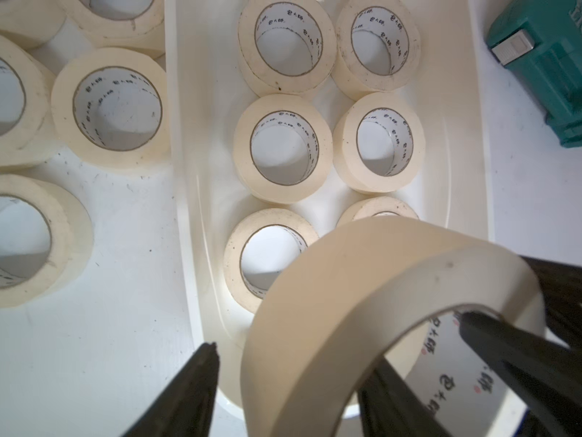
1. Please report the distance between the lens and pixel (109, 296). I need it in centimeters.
27 cm.
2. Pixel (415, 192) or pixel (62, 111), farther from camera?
Pixel (415, 192).
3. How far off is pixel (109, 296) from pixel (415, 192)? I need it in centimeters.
40 cm.
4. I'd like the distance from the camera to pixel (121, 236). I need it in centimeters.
27 cm.
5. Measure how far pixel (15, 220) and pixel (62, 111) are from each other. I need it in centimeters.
12 cm.
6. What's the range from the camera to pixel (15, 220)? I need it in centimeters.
25 cm.
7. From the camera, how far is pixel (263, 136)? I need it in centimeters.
30 cm.
